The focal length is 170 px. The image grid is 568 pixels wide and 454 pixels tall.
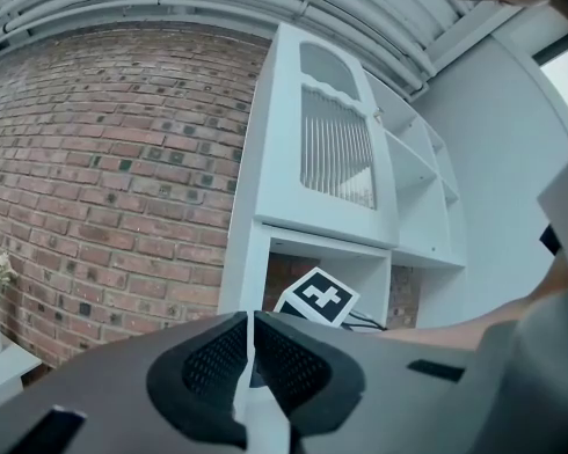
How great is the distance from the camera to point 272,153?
0.805ft

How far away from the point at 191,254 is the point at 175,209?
14.5 cm

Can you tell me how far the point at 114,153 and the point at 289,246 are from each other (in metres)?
0.620

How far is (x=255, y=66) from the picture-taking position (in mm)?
690

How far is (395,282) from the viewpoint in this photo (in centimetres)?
82.5

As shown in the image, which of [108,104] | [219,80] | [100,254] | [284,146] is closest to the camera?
[284,146]

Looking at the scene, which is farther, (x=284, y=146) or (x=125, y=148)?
(x=125, y=148)

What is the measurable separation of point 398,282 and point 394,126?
29.92 inches

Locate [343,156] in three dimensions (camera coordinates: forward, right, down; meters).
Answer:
(0.318, 0.115, -0.131)

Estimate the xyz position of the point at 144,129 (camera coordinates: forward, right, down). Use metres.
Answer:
(0.434, -0.463, -0.345)

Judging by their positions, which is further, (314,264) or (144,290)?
(314,264)

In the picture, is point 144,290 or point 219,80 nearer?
point 144,290

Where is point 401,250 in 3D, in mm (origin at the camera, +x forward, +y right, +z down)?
(365, 263, 52)

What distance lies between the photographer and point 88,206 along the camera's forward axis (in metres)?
0.328

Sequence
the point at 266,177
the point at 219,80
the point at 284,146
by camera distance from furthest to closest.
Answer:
the point at 219,80 → the point at 284,146 → the point at 266,177

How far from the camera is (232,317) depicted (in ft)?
0.309

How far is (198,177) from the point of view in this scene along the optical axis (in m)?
0.496

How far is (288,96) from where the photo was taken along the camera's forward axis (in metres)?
0.283

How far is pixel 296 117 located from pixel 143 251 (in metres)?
0.507

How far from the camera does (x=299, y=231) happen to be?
0.261 meters

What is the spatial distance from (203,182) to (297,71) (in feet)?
1.309

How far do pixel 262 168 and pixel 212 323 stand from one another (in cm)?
20.3

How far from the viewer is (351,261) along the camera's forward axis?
0.426m
